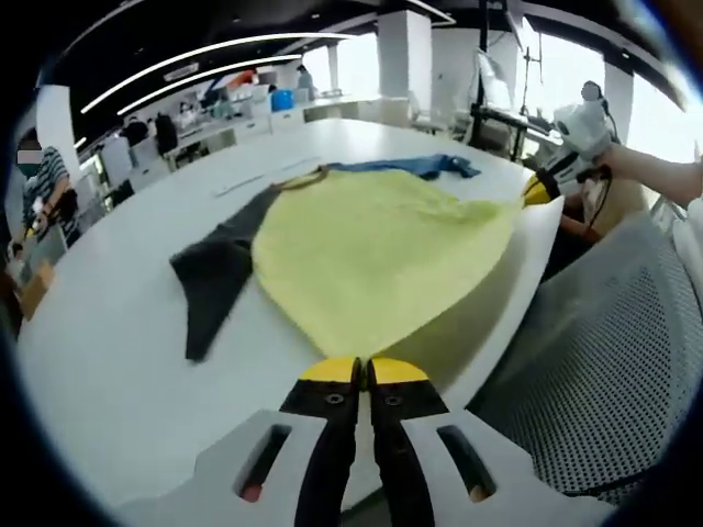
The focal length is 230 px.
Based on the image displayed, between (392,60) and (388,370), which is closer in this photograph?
(388,370)

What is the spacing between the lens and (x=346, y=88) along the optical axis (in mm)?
4336

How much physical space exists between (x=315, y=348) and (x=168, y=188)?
0.792 meters

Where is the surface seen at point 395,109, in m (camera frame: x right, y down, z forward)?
(0.517, -2.203, 2.870)

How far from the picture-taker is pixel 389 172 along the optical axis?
437 millimetres

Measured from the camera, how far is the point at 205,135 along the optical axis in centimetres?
168.0

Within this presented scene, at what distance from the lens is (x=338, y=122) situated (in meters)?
0.979

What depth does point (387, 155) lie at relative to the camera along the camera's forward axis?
557 mm

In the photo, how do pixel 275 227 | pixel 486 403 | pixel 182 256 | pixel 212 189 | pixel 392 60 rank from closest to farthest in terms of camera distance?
pixel 486 403 < pixel 182 256 < pixel 275 227 < pixel 212 189 < pixel 392 60

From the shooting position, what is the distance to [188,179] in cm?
59.0

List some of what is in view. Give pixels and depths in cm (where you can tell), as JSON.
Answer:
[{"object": "shirt", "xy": [379, 262], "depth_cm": 25.4}, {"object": "white table", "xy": [100, 362]}]

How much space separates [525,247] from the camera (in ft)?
0.892

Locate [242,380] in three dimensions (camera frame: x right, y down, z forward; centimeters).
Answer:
(-10.7, 10.9, 17.0)

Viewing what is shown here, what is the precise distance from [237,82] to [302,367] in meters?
6.556

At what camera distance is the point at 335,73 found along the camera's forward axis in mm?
4202

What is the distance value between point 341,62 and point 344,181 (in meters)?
5.751

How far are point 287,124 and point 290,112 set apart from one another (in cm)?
14.5

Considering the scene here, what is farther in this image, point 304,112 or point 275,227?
point 304,112
